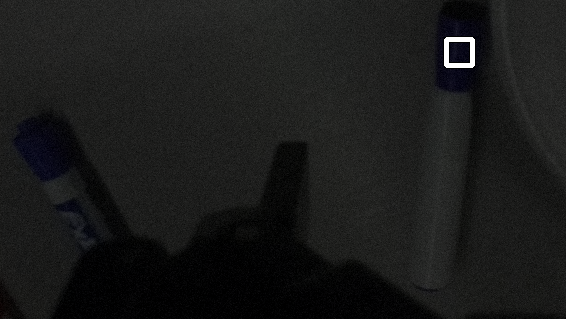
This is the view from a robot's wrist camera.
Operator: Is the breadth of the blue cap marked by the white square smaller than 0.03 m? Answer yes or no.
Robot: yes
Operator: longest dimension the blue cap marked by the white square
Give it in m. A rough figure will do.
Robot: about 0.03 m
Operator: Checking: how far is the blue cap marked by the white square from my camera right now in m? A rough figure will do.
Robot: about 0.25 m
